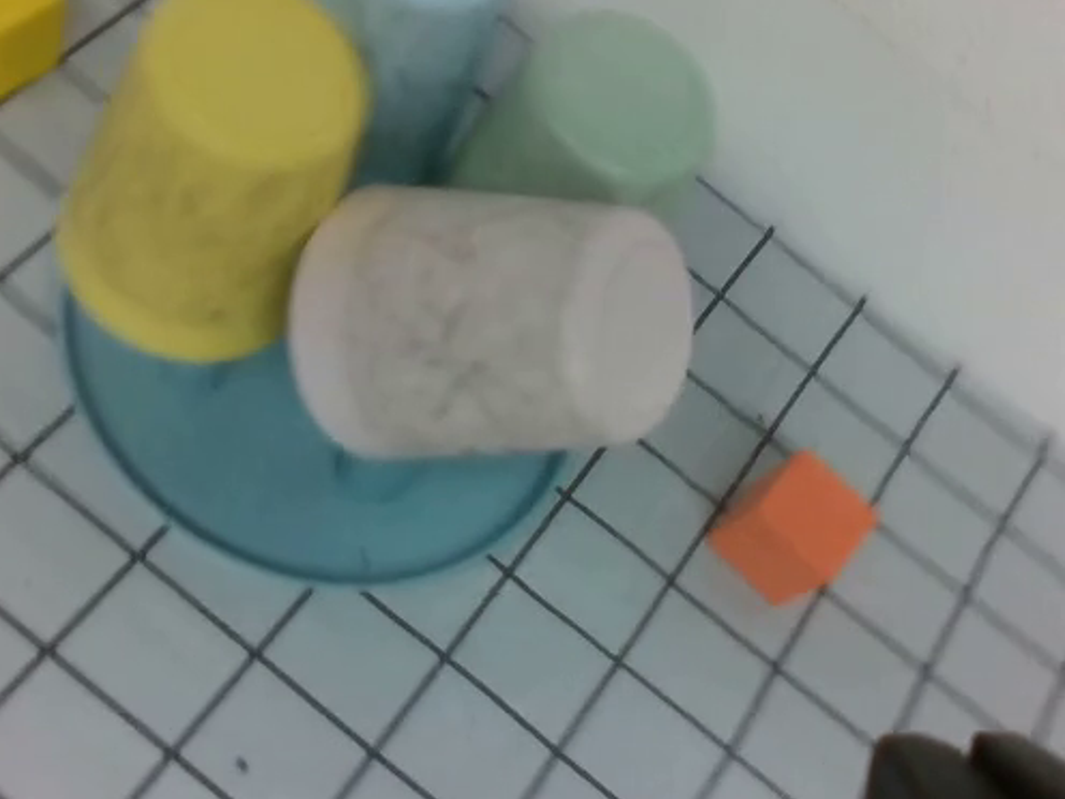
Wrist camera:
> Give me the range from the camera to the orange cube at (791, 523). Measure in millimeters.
about 465 millimeters
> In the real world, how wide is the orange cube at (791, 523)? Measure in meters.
about 0.052 meters
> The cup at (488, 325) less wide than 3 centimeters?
no
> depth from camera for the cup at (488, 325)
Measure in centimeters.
about 32.2 centimeters
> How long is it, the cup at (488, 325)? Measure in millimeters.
about 108 millimeters
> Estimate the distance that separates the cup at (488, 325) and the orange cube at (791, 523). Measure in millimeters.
about 191 millimeters
